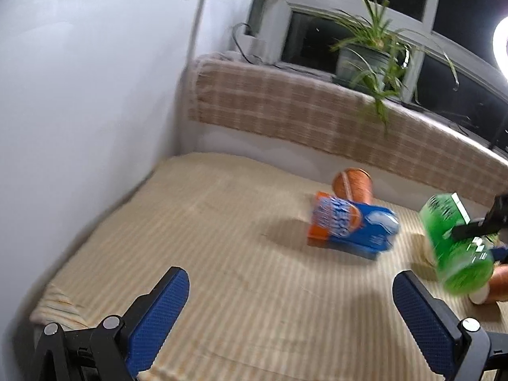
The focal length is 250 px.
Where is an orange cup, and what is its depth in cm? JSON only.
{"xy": [353, 183], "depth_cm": 39.9}
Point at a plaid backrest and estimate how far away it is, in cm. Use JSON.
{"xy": [259, 99], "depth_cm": 45.9}
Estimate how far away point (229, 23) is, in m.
0.518
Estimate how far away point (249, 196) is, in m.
0.399
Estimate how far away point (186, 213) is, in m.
0.323
